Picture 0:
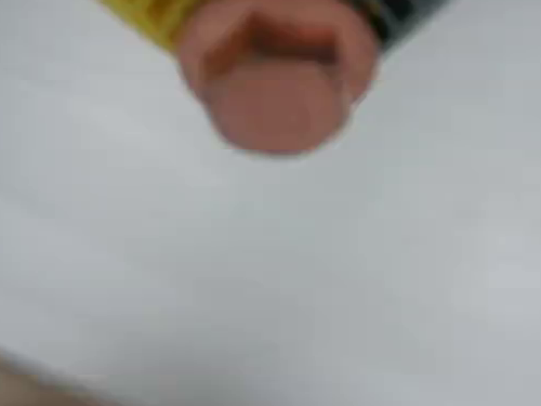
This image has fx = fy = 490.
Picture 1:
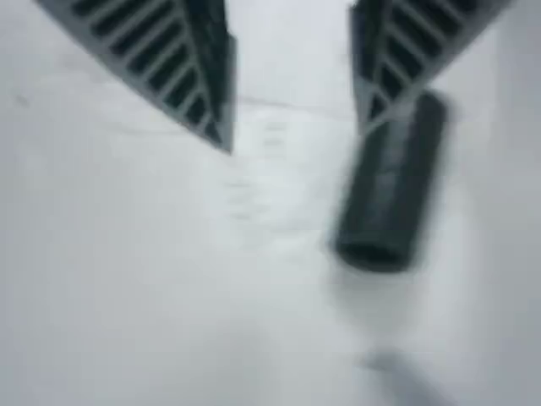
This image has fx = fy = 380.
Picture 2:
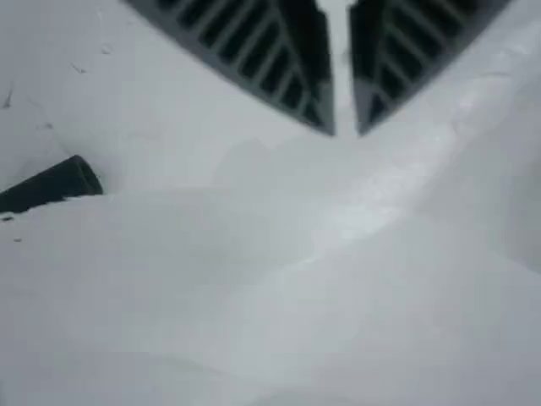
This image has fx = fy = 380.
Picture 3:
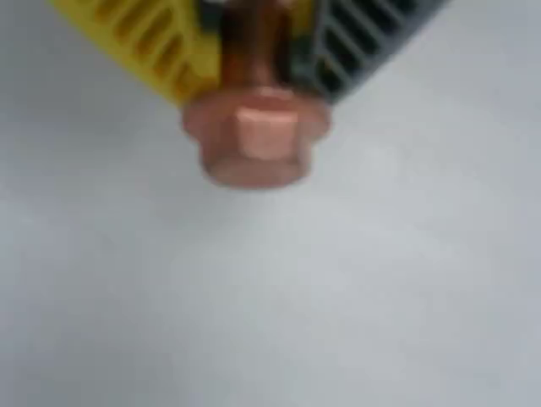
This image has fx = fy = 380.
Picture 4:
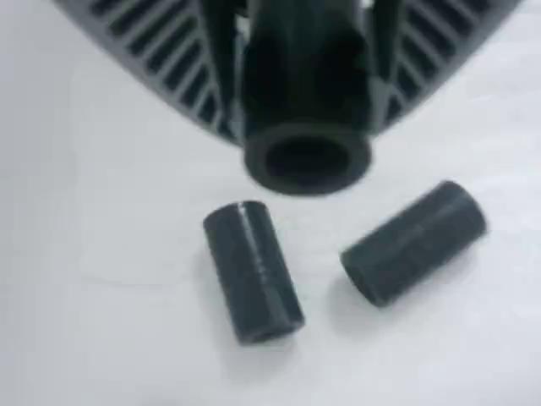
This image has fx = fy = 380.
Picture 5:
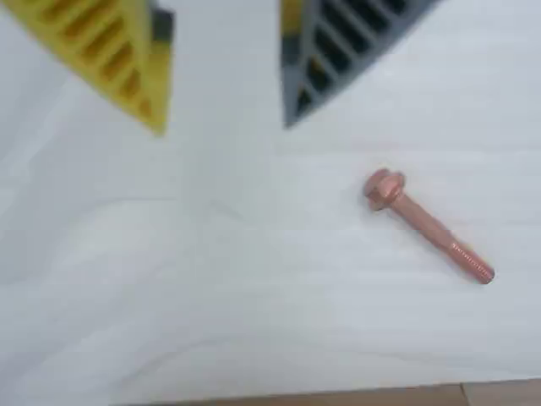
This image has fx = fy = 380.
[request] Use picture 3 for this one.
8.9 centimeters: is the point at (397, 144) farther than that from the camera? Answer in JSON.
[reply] {"answer": true}
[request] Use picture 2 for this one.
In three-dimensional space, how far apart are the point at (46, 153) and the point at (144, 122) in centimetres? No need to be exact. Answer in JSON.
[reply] {"answer_cm": 9}
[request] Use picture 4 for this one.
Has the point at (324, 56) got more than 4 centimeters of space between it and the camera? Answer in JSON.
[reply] {"answer": true}
